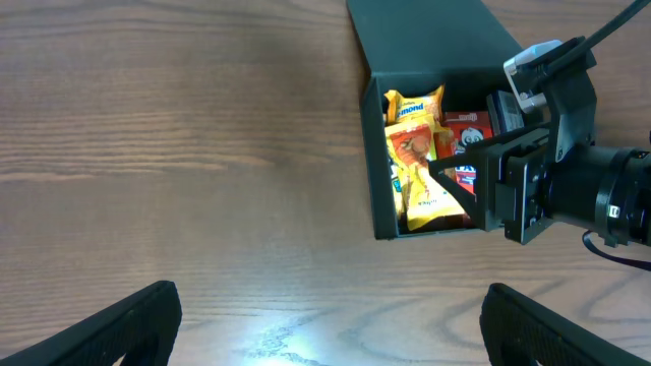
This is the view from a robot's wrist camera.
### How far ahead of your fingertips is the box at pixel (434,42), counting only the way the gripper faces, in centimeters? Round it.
Approx. 38 cm.

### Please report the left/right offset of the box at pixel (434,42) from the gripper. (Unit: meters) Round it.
0.13 m right.

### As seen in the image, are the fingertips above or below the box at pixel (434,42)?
Below.

